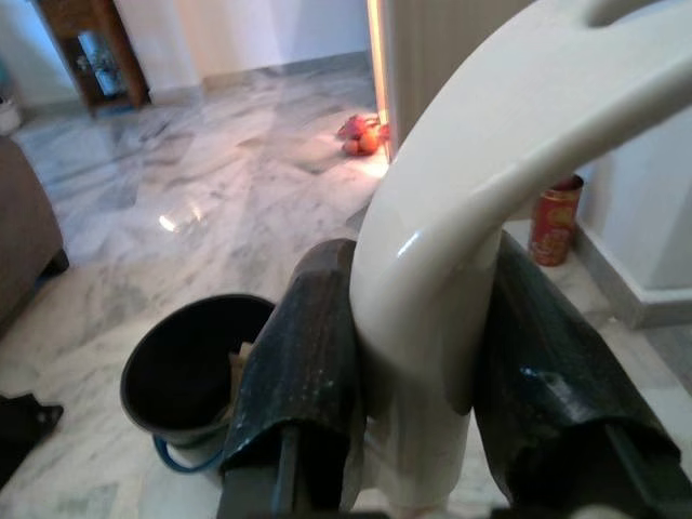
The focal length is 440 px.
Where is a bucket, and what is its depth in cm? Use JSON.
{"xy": [193, 335], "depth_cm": 85.0}
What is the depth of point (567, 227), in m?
1.067
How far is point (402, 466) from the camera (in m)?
0.082
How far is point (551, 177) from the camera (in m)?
0.062
